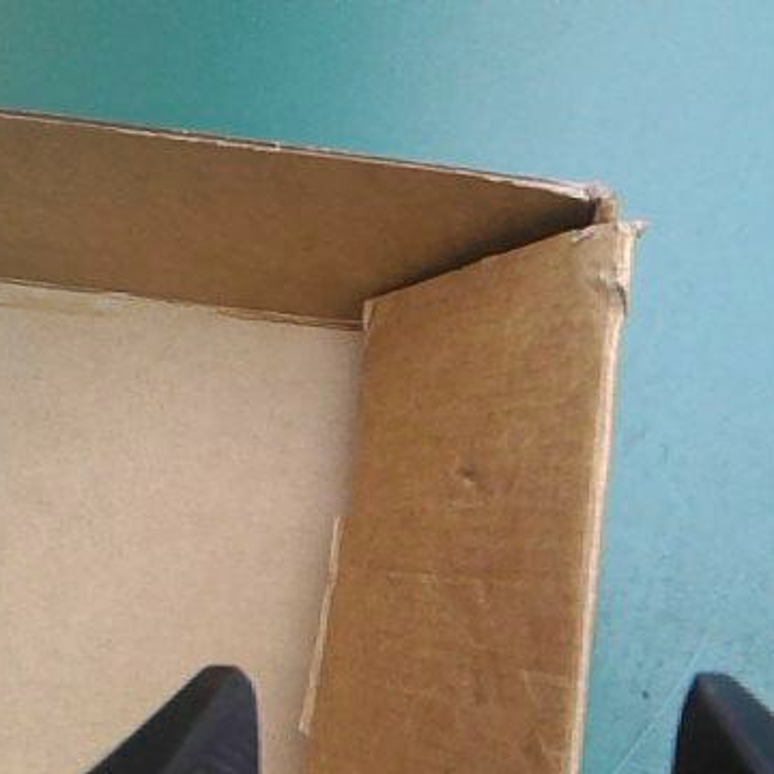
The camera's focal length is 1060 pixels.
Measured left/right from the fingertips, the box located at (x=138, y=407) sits 0.092 m to the left.
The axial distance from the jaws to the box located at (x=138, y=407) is 0.187 m.
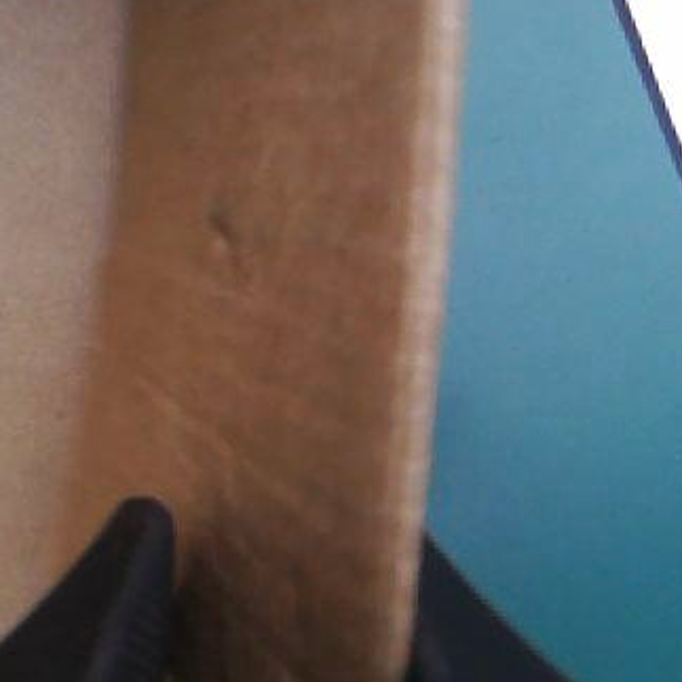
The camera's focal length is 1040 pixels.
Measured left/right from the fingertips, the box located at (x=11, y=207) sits 0.044 m to the left.
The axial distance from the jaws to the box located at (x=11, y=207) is 0.075 m.
